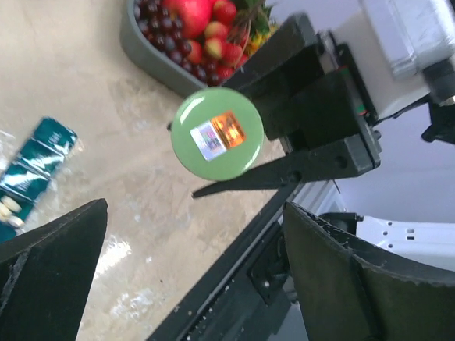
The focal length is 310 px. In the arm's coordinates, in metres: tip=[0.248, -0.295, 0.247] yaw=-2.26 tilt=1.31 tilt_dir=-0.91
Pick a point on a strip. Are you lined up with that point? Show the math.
Strip: at (21, 176)
Spot straight below the gripper: (54, 246)
Error right in the image ≈ -0.048 m
Error up in the image ≈ 0.059 m
Image right, in the arm's axes = (cos(yaw), sin(yaw)) = (cos(-2.26), sin(-2.26)) = (-0.636, -0.772)
Image up, in the arm's axes = (-sin(yaw), cos(yaw)) = (0.772, -0.636)
Move = error right × image right + error up × image up = -0.048 × (-0.636, -0.772) + 0.059 × (0.772, -0.636) = (0.076, 0.000) m
New position = tip + move = (0.248, -0.295) + (0.076, 0.000) = (0.324, -0.295) m
Distance to move = √(0.076² + 0.000²) = 0.076 m
Lined up (within 0.02 m)? 0.076 ≥ 0.02, so no
